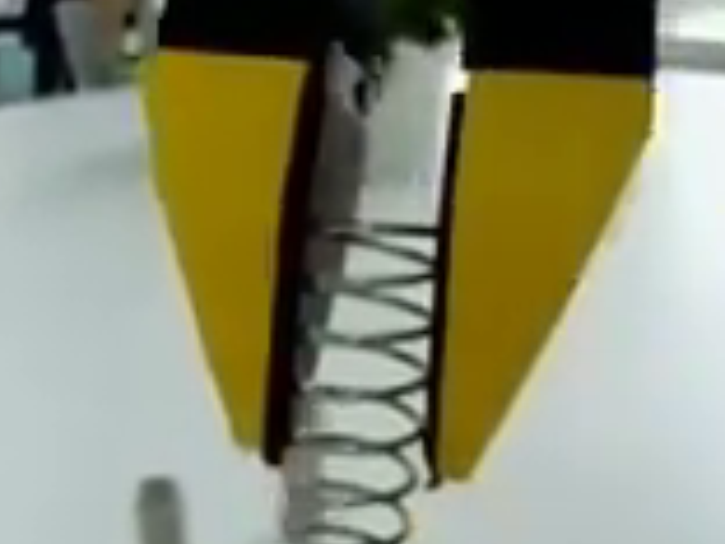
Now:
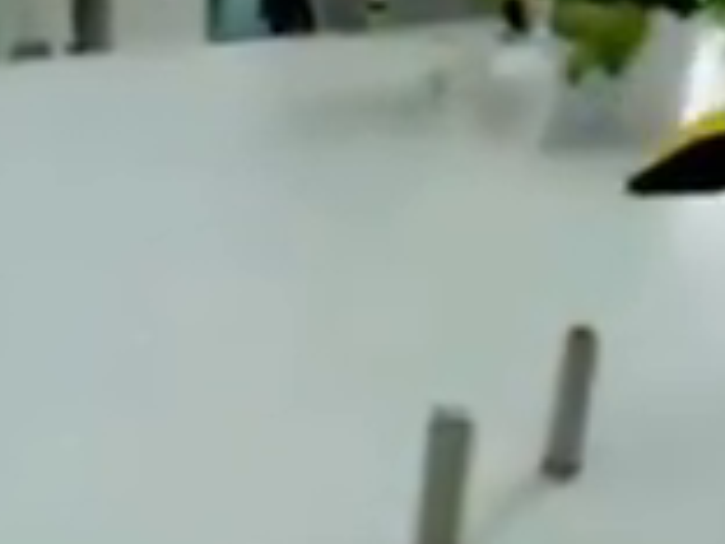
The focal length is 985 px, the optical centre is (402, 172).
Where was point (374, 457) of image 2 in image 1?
[125, 522]
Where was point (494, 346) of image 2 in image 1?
hidden
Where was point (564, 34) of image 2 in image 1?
hidden
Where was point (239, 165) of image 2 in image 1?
out of view
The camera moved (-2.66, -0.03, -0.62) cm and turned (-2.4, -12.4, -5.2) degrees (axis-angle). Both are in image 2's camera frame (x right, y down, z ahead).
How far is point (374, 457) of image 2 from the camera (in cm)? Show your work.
In image 1: (125, 522)
Lens distortion: too large to triangulate
Depth by eye ≈ 36.1 cm
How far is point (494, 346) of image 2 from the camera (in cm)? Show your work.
In image 1: hidden, so can't triangulate
Depth by eye ≈ 46.6 cm
